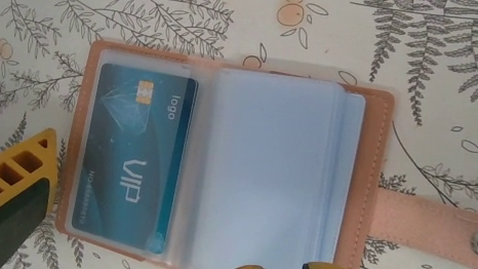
longest dimension the blue card at pixel (142,111)
Report lengths in millimeters. Tell me briefly. The real-world length of the blue card at pixel (142,111) comes to approximately 87 mm.
How far from the camera would you say the blue card at pixel (142,111) is? Report lengths in millimeters. Tell me briefly. The range from the camera to the blue card at pixel (142,111) is 199 mm.
